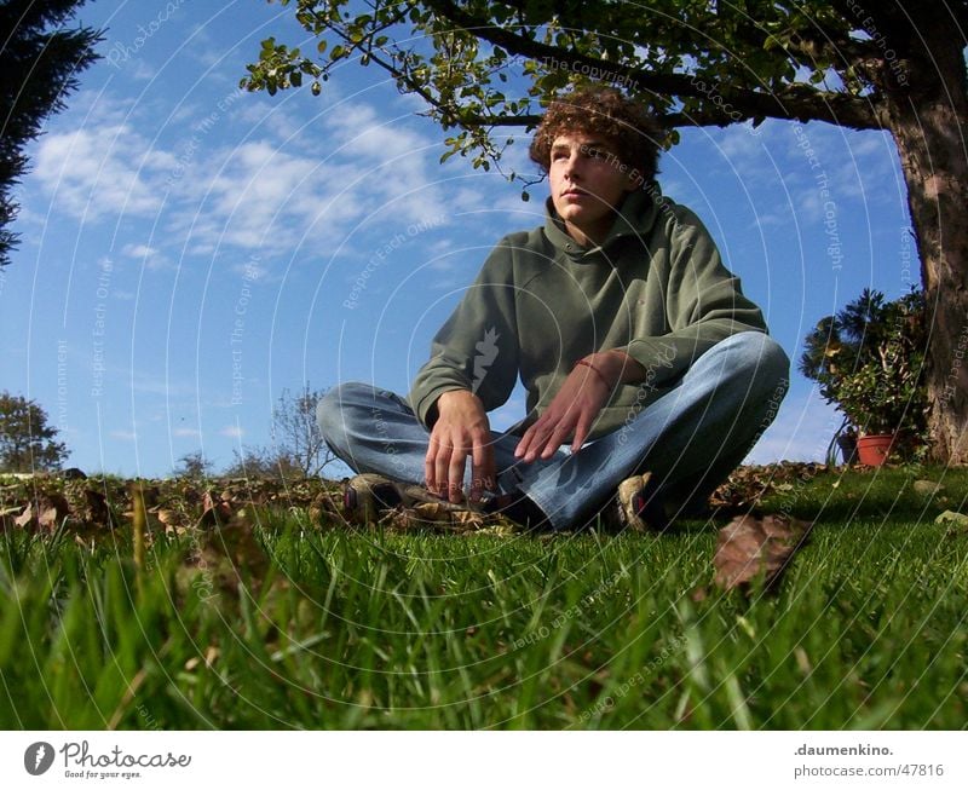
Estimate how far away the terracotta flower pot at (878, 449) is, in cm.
519.5
